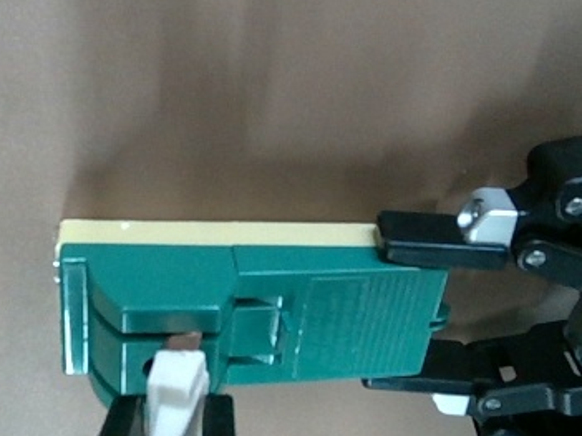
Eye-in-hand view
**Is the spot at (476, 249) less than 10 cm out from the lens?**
Nope.

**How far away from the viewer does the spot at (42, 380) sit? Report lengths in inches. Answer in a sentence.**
From where the picture was taken, the spot at (42, 380) is about 8.6 in away.

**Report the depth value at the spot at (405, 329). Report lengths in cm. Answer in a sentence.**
The spot at (405, 329) is at a depth of 20.7 cm.

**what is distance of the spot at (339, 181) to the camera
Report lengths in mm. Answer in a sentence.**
Along the camera's viewing axis, the spot at (339, 181) is 206 mm out.

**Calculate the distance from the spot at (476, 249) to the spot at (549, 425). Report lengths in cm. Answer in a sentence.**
Taking depth into account, the spot at (476, 249) and the spot at (549, 425) are 7.9 cm apart.

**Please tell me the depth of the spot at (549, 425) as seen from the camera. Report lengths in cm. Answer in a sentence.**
The spot at (549, 425) is at a depth of 23.0 cm.

